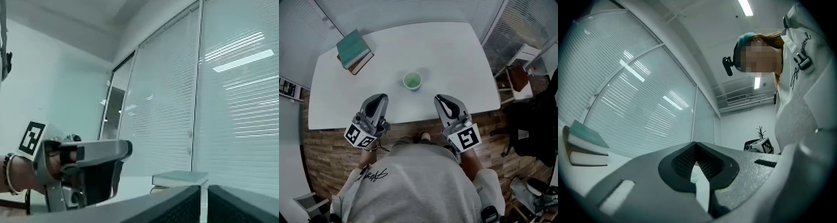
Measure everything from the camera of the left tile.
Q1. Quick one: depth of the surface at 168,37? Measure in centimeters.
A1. Estimated at 143.3 cm.

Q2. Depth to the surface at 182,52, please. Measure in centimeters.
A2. It's 114.7 cm away.

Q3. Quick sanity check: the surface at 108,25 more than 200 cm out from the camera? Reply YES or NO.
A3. YES

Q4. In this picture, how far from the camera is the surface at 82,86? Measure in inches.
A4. The depth is 104.7 in.

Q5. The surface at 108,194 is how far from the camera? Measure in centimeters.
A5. Roughly 26.6 cm from the viewpoint.

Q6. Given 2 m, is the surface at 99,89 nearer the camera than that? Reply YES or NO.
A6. NO

